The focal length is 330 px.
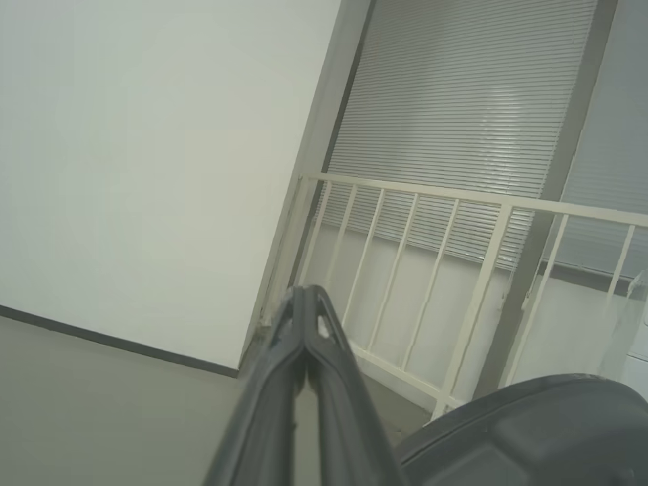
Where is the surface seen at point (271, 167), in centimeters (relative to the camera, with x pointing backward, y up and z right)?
(-128.1, 29.5, -20.0)

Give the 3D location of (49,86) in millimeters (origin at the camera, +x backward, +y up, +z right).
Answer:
(-1174, 593, -1039)

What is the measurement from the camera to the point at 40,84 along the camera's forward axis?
3.828 ft

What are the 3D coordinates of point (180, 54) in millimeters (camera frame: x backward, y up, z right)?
(-1218, 722, -545)

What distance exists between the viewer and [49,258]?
1.23 meters

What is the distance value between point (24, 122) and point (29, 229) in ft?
1.35

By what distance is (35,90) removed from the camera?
116.6 centimetres

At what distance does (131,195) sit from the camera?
4.146 feet

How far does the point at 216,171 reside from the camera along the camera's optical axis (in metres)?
1.29

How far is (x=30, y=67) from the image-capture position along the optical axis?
1143mm

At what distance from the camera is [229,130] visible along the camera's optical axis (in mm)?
1275

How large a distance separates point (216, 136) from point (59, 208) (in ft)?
2.20

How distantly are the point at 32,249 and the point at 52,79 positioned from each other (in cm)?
65.4

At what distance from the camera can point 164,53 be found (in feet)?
3.98

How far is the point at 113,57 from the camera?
119.3cm

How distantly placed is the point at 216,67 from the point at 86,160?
0.62m
